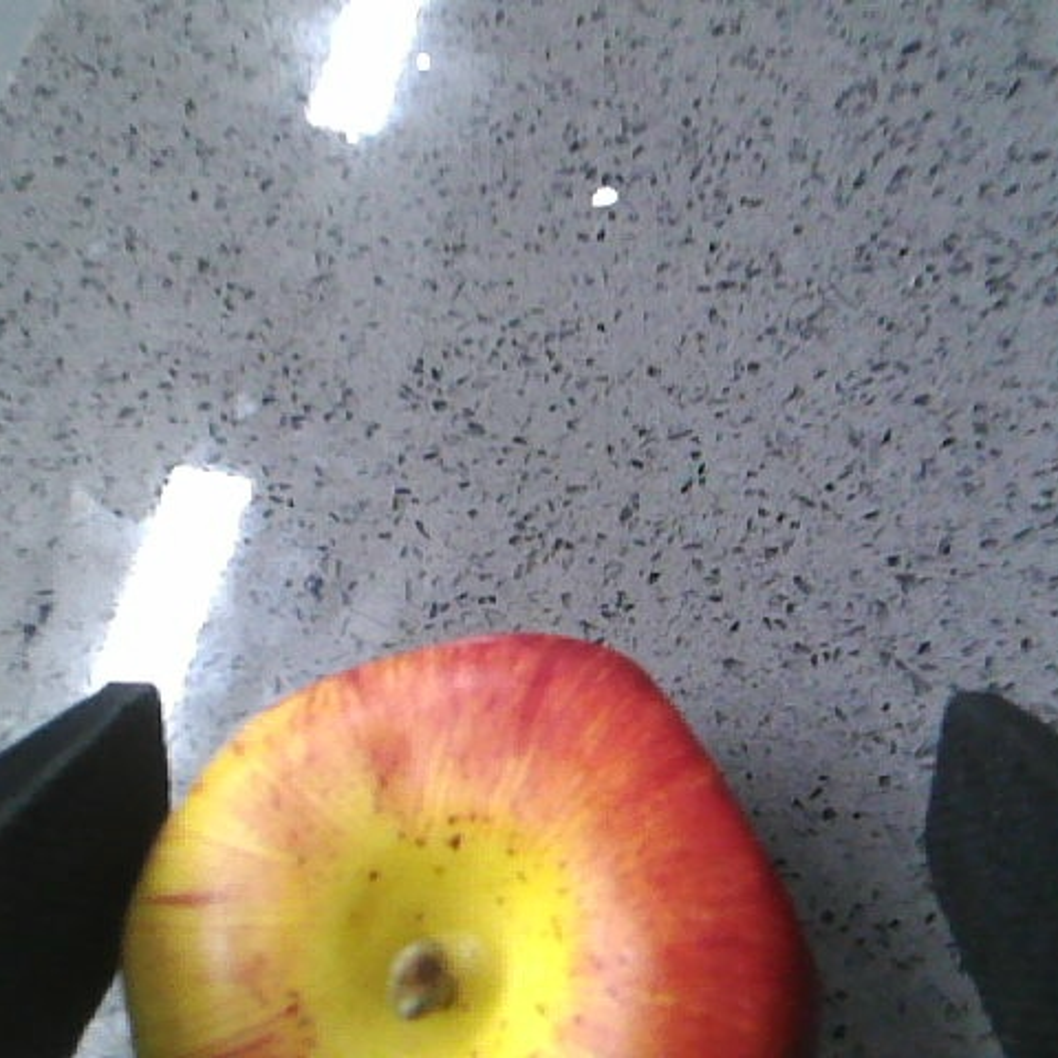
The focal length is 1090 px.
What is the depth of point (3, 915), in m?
0.09
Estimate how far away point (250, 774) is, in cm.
10.8
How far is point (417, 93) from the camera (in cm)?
22.1
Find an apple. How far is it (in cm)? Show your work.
Pixel: (470, 849)
Opposite edges: (157, 845), (759, 845)
Apparent span = 759 - 157 = 602 px
True span ≈ 5.8 cm
Depth = focal length × true span / apparent span = 1090 × 5.8 / 602 = 10.5 cm
